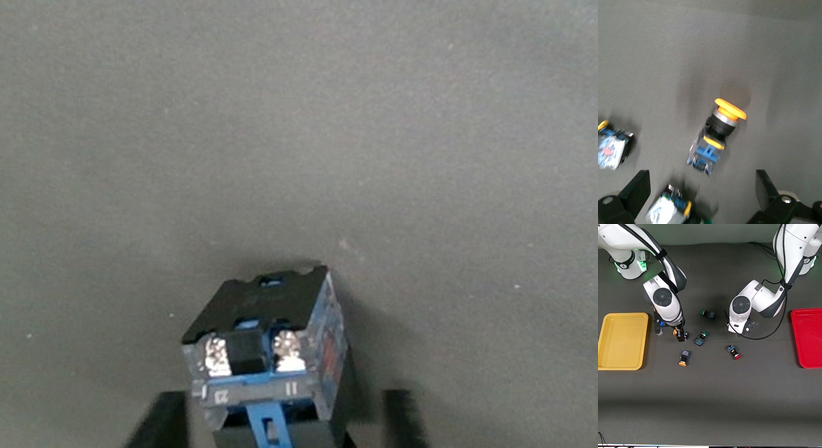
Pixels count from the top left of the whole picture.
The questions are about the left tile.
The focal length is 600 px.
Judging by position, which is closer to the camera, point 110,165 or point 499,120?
point 499,120

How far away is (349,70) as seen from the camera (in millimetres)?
139

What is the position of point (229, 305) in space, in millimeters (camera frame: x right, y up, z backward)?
(-16, -19, -143)

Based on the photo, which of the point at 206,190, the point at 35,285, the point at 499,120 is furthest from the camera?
the point at 35,285

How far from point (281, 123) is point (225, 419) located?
0.070 m

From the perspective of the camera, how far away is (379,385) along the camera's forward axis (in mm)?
165

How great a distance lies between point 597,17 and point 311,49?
63mm

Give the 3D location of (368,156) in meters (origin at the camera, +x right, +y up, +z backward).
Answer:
(0.017, 0.016, -0.145)

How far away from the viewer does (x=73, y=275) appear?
172 millimetres

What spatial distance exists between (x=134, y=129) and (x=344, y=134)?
54 millimetres

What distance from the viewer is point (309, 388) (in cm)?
12.6

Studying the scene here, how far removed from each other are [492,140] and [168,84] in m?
0.079

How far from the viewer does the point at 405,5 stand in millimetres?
132

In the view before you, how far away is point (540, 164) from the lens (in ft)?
0.450

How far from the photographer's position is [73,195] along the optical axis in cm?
16.4

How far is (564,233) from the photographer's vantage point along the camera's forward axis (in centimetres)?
14.1

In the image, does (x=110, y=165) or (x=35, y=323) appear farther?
(x=35, y=323)
